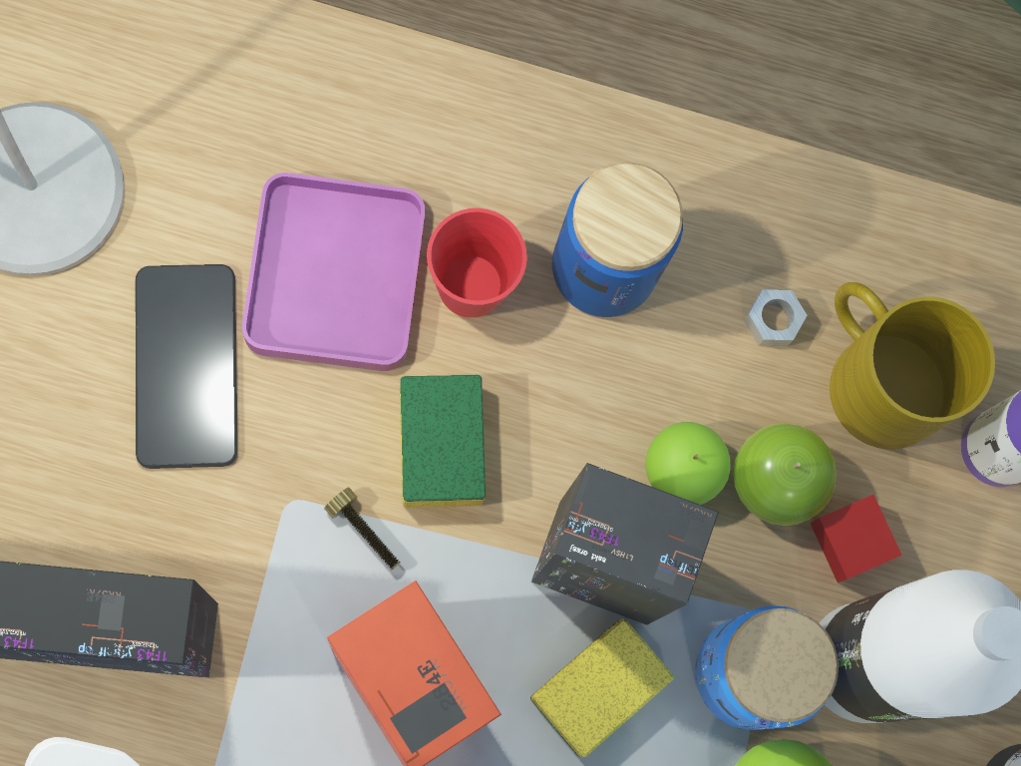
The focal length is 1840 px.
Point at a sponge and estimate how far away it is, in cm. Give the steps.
Pixel: (602, 687)
Edges: (555, 728), (648, 647)
Size in pixels = √((648 - 555)² + (728 - 647)²) = 123 px
Actual size ≈ 8.8 cm
Distance = focal length · actual size / size in pixels = 1840 · 8.8 / 123 = 131.6 cm
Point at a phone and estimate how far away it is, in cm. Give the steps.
Pixel: (185, 366)
Edges: (184, 265), (187, 467)
Size in pixels = √((187 - 184)² + (467 - 265)²) = 202 px
Actual size ≈ 15.1 cm
Distance = focal length · actual size / size in pixels = 1840 · 15.1 / 202 = 137.5 cm
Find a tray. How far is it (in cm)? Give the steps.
Pixel: (333, 271)
Edges: (321, 362), (345, 180)
Size in pixels = √((345 - 321)² + (362 - 180)²) = 184 px
Actual size ≈ 14.1 cm
Distance = focal length · actual size / size in pixels = 1840 · 14.1 / 184 = 141.0 cm
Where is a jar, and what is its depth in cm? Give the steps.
Pixel: (767, 668)
Edges: (760, 608), (773, 727)
Size in pixels = √((773 - 760)² + (727 - 608)²) = 120 px
Actual size ≈ 7.9 cm
Distance = focal length · actual size / size in pixels = 1840 · 7.9 / 120 = 121.1 cm
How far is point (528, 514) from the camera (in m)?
1.351
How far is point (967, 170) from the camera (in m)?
2.327
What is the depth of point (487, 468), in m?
1.356
